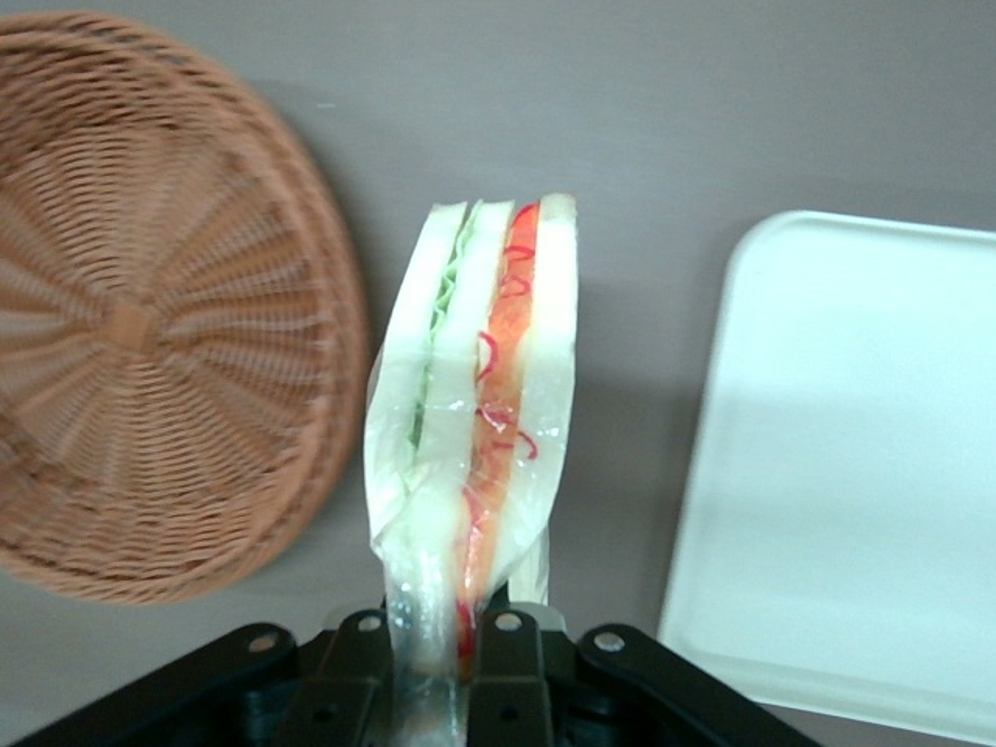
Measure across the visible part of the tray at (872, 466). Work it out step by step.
True span ≈ 27.0 cm
Opposite edges: (824, 711), (880, 219)
Apparent span = √((880 - 824)² + (711 - 219)²) = 495 px
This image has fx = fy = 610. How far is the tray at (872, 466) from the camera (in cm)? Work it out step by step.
Distance from the camera = focal length × true span / apparent span = 610 × 27.0 / 495 = 33.3 cm
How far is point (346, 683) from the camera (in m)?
0.092
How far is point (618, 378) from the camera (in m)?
0.328
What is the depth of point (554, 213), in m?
0.178
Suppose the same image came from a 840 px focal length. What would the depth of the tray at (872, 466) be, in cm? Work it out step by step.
Distance from the camera = focal length × true span / apparent span = 840 × 27.0 / 495 = 45.8 cm
